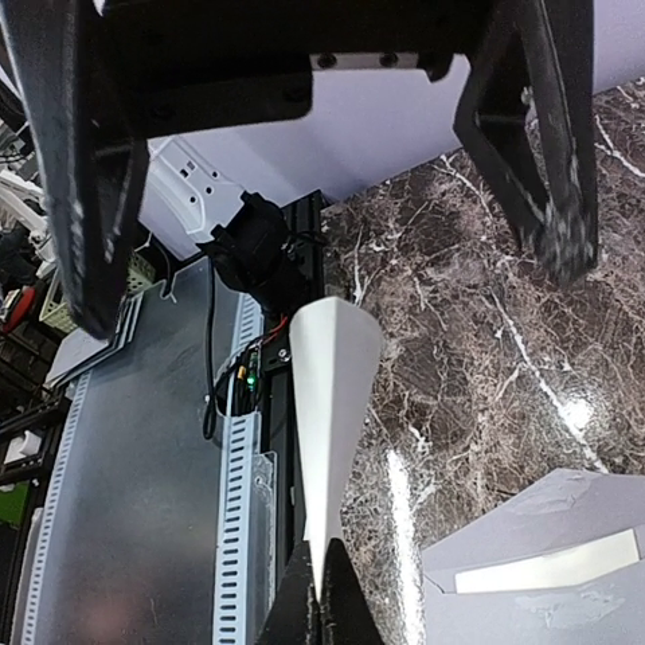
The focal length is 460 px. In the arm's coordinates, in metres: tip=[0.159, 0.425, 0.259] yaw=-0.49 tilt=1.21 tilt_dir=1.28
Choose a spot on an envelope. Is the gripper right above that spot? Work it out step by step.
Envelope: pixel (594, 558)
Spot straight below the gripper: (491, 609)
Offset right in the image ≈ 0.075 m
Offset up in the image ≈ 0.019 m
Image right, in the arm's axes = (cos(yaw), sin(yaw)) = (cos(-0.49), sin(-0.49)) = (0.882, -0.471)
Image up, in the arm's axes = (-sin(yaw), cos(yaw)) = (0.471, 0.882)
Move = offset right × image right + offset up × image up = 0.075 × (0.882, -0.471) + 0.019 × (0.471, 0.882) = (0.075, -0.019) m
Goal = tip + move = (0.159, 0.425) + (0.075, -0.019) = (0.234, 0.406) m
Distance to move = √(0.075² + (-0.019)²) = 0.077 m
Lined up (within 0.02 m)? 0.077 ≥ 0.02, so no
